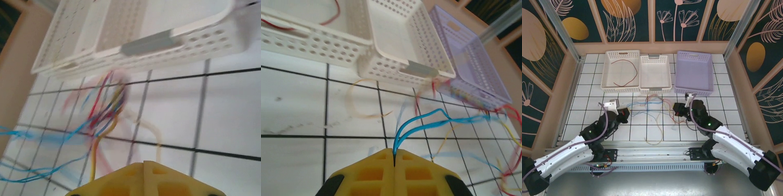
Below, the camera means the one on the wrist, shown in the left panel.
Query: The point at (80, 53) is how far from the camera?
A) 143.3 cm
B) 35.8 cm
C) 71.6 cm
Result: B) 35.8 cm
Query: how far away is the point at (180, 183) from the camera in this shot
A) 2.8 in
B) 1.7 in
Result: A) 2.8 in
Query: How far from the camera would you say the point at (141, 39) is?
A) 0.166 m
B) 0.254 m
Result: B) 0.254 m
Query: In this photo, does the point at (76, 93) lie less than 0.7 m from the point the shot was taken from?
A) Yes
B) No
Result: A) Yes
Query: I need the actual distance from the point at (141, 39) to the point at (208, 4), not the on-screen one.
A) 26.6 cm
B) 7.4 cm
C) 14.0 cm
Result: C) 14.0 cm
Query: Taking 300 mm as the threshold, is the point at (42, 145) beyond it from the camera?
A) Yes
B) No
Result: A) Yes
